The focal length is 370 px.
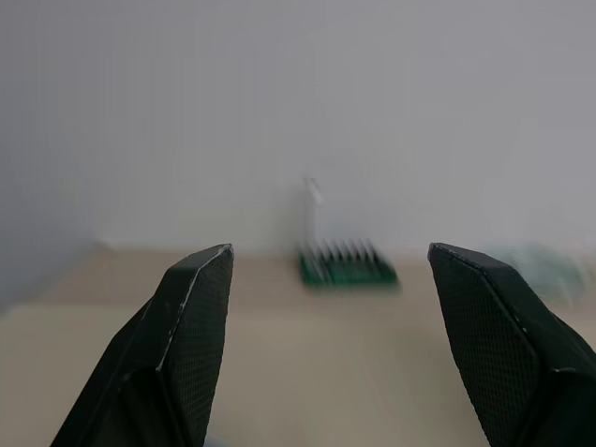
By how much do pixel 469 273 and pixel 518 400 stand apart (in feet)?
0.083

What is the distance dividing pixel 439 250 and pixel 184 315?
0.217 feet

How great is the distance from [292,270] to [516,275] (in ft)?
1.820

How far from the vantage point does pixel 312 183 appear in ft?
2.038

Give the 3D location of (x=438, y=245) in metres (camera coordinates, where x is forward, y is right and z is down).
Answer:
(0.099, 0.038, 0.006)

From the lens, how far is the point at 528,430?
0.061 meters

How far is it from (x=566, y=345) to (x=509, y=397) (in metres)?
0.014

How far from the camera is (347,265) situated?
60.4cm

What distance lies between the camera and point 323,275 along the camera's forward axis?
1.880ft

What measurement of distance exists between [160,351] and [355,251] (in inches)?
24.24

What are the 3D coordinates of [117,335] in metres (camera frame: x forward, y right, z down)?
(0.063, -0.031, 0.019)

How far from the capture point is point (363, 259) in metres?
0.628

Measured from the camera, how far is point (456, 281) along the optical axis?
8.5 cm

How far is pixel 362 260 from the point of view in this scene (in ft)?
2.049

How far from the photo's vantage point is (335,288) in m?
0.562

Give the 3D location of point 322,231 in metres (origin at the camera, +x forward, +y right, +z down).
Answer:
(0.656, 0.044, 0.015)

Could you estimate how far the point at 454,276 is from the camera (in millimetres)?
87
